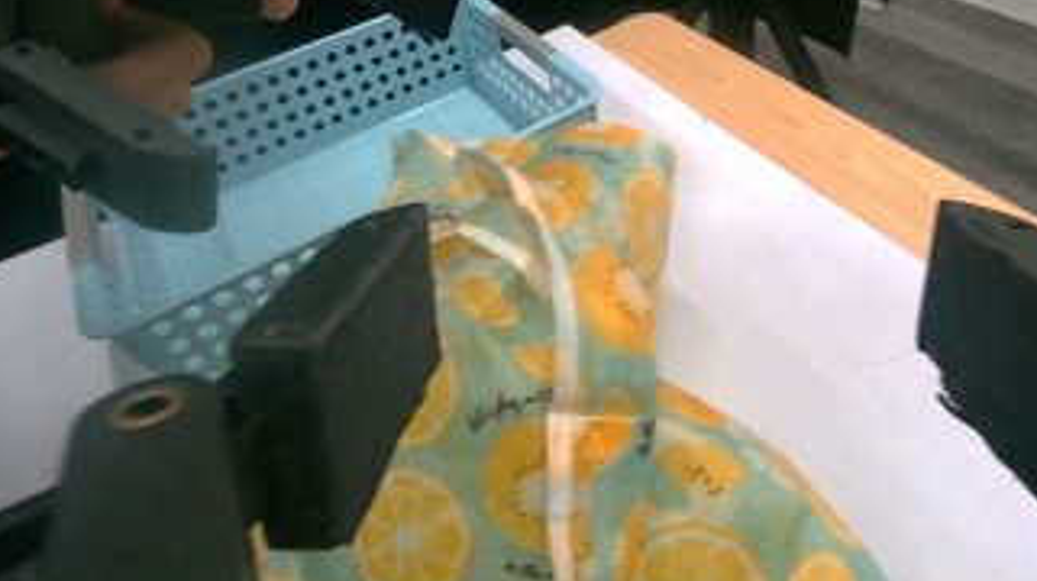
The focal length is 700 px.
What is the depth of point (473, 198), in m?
0.28
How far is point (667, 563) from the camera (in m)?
0.24
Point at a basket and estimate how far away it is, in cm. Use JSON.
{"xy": [302, 117], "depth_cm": 52.7}
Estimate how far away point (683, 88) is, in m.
0.59
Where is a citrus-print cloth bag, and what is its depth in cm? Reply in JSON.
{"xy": [576, 482], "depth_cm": 22.7}
